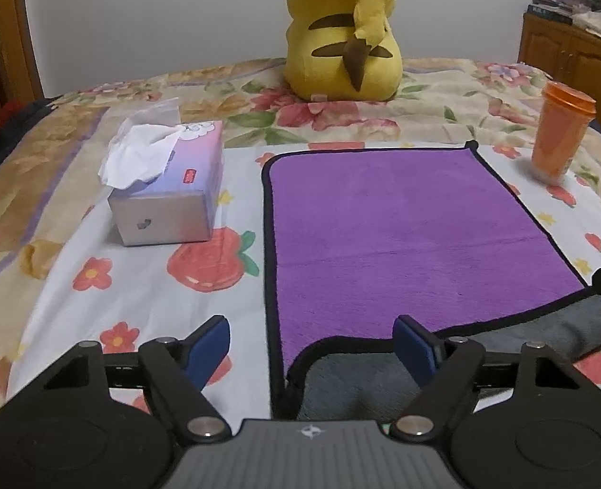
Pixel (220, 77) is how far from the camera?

79.0 cm

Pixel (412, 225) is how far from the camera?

33.0 cm

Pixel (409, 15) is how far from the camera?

140.7 cm

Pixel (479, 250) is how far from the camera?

30.3 cm

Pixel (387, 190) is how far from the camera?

37.6 cm

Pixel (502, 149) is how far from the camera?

47.9 cm

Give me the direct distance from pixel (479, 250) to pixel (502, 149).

27.9 cm

